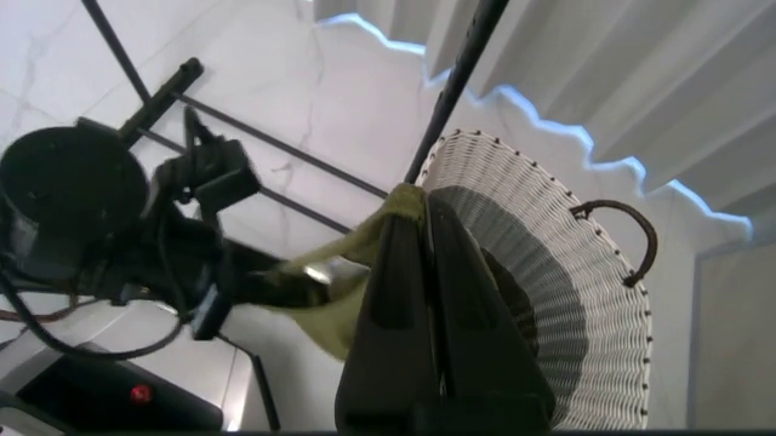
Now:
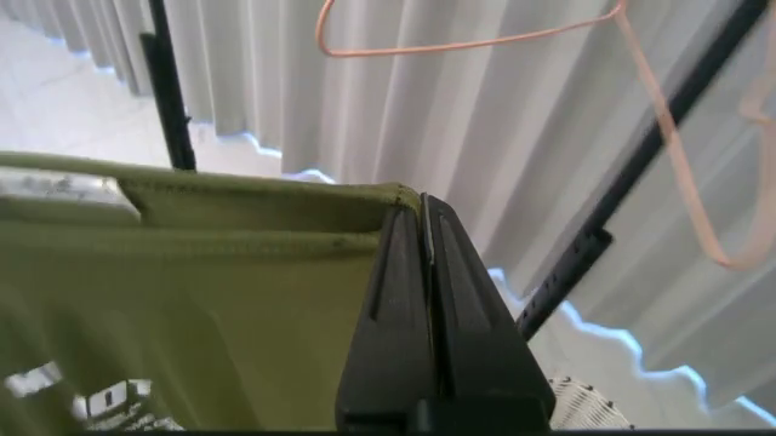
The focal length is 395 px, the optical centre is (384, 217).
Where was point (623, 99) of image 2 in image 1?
out of view
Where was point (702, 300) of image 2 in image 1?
[657, 85]
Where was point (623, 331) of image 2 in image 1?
[578, 127]
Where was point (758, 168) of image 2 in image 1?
out of view
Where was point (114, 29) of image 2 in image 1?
out of view
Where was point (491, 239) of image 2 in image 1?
[449, 31]
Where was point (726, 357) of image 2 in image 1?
[669, 143]
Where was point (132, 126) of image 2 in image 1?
out of view
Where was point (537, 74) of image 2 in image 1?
out of view
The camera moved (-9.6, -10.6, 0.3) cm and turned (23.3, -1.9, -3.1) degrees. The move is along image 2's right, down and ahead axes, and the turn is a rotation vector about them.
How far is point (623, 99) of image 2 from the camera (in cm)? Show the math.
Match in image 1: out of view, so can't triangulate
Depth by eye ≈ 89.2 cm
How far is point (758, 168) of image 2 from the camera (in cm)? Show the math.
Match in image 1: out of view, so can't triangulate
Depth by eye ≈ 84.7 cm
